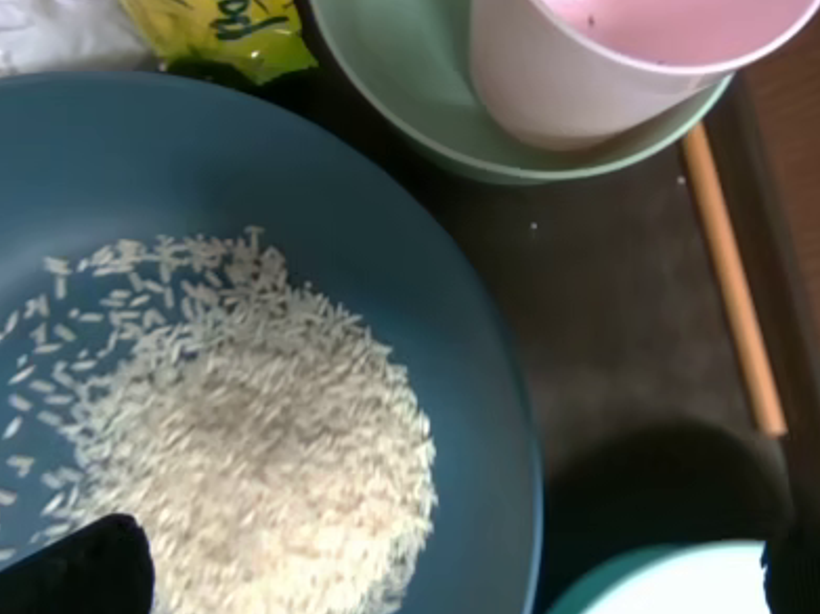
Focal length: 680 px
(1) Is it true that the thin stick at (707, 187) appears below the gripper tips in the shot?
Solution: No.
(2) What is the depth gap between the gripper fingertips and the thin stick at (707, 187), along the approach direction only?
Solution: 14.7 centimeters.
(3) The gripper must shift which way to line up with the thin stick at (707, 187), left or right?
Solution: Right.
